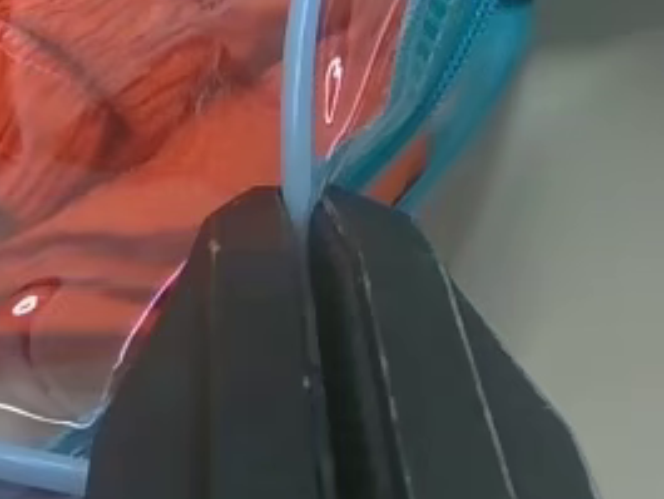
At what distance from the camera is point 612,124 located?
204mm

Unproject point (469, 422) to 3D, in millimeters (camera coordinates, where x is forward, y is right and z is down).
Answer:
(65, 9, 11)

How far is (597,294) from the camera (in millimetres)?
184

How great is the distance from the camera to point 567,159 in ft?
0.655

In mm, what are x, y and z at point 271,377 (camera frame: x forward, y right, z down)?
(66, -4, 8)

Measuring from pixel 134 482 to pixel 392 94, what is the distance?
0.199 feet

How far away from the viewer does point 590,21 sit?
0.216 m

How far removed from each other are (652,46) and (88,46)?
126 millimetres

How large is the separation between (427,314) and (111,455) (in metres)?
0.024

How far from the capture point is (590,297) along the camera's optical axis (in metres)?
0.184

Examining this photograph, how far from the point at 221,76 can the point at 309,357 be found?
8.1 cm

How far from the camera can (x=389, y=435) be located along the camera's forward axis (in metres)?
0.064

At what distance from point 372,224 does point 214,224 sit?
0.042ft

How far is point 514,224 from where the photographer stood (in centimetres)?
19.1

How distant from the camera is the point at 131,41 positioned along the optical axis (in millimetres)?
147

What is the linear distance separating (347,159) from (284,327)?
0.122 ft

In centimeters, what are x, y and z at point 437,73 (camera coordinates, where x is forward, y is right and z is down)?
(11.7, 1.2, -2.1)

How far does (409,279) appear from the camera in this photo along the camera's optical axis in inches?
2.93
